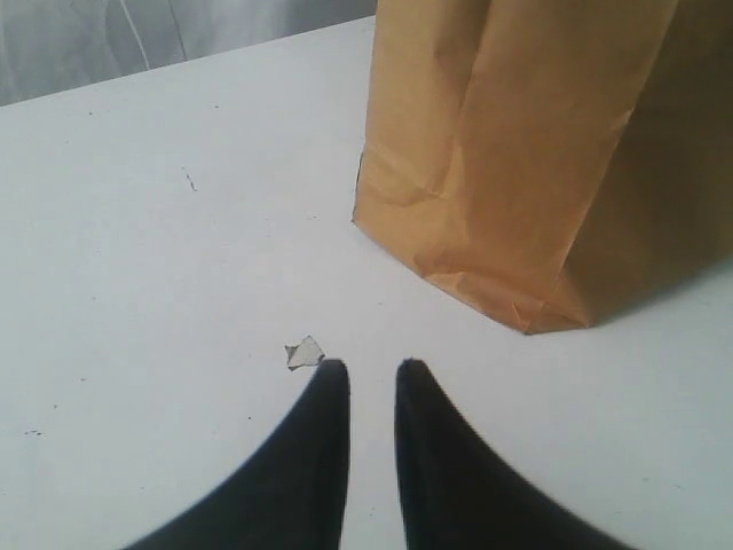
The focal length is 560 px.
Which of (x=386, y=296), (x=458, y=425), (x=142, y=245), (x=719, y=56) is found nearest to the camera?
(x=458, y=425)

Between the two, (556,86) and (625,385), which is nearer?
(556,86)

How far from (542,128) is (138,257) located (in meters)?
0.280

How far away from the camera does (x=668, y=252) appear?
0.302 meters

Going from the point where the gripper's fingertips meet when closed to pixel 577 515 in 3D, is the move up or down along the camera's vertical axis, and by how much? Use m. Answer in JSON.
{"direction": "down", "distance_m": 0.076}

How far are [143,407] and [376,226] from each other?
173 mm

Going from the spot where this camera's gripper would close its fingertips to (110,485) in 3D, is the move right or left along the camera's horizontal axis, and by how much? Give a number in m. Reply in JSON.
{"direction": "left", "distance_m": 0.117}

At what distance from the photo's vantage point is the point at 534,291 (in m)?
0.299

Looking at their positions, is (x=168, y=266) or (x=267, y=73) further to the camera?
(x=267, y=73)

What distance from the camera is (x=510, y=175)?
0.868 feet

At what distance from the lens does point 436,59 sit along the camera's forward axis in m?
0.257

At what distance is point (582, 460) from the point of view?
249 millimetres

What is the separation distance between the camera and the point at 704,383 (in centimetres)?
27.4

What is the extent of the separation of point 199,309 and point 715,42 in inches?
11.42

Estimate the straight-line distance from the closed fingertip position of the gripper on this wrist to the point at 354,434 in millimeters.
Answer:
158

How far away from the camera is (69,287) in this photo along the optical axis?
370mm

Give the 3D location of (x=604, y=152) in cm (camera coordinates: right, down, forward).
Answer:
(10.0, -4.0, 23.6)

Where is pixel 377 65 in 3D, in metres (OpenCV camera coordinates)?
(0.006, -0.095, 0.291)

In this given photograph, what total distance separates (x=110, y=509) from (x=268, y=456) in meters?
0.212

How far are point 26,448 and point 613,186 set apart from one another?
301mm

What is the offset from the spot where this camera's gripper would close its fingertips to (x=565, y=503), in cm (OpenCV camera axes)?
(8.1, 7.3, 11.5)

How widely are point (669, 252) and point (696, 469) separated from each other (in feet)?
0.368

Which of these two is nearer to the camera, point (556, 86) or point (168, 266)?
point (556, 86)

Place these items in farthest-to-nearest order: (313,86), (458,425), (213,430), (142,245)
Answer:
(313,86) → (142,245) → (213,430) → (458,425)

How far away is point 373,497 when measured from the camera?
0.242m

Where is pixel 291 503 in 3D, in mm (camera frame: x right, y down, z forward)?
(-9, 30, 68)

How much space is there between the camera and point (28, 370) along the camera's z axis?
316mm
